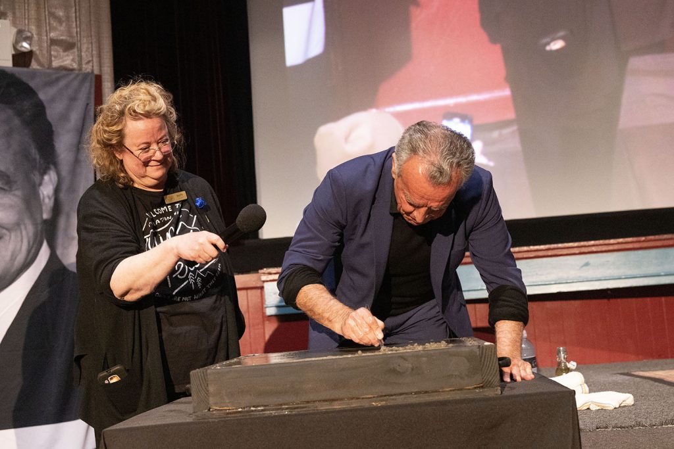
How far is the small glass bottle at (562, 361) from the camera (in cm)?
363.5
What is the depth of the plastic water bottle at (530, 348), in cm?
409.8
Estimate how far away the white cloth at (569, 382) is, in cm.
318.2
